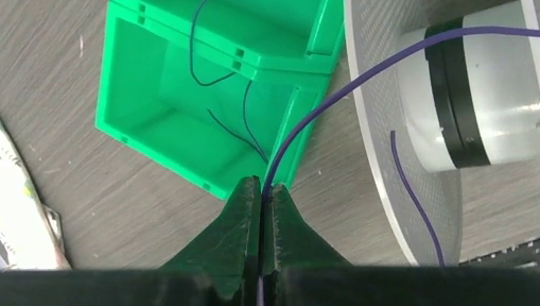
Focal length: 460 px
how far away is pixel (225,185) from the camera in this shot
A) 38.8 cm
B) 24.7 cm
A
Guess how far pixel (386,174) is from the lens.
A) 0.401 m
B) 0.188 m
B
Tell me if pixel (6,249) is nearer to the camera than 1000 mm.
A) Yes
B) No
A
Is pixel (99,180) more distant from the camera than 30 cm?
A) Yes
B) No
A
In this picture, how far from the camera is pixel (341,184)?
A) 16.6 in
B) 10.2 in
A
